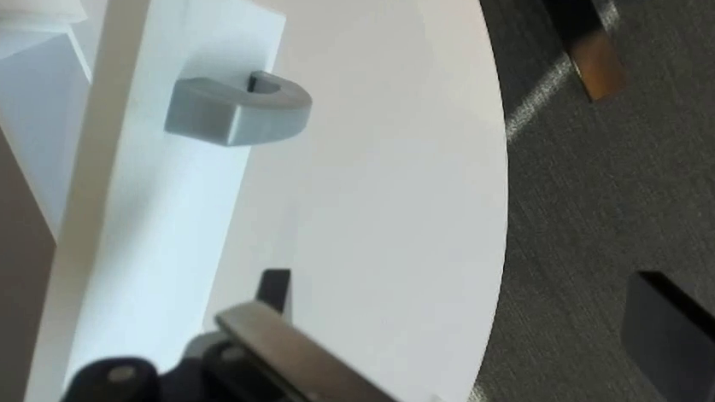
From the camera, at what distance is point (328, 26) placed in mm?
454

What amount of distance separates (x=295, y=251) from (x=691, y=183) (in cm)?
102.8

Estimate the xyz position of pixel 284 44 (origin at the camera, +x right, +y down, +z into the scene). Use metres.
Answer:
(-0.053, -0.114, 0.454)

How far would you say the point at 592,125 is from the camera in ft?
3.99

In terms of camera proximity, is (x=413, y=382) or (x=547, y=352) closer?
(x=413, y=382)

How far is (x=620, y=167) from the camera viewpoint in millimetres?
1233

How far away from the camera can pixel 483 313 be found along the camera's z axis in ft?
1.68

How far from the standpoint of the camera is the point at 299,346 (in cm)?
10.4

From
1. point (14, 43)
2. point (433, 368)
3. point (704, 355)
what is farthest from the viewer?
point (433, 368)

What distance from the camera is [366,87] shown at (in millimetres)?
463

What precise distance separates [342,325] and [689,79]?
0.99m

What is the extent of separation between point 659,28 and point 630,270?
0.47 meters

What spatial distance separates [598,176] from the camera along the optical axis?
48.76 inches

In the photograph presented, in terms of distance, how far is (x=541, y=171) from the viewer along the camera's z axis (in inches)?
48.79

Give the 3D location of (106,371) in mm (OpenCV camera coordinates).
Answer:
(-40, 27, 99)

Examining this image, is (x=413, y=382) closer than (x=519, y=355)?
Yes

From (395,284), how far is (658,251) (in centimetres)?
96.2

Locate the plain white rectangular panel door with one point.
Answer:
[161, 208]
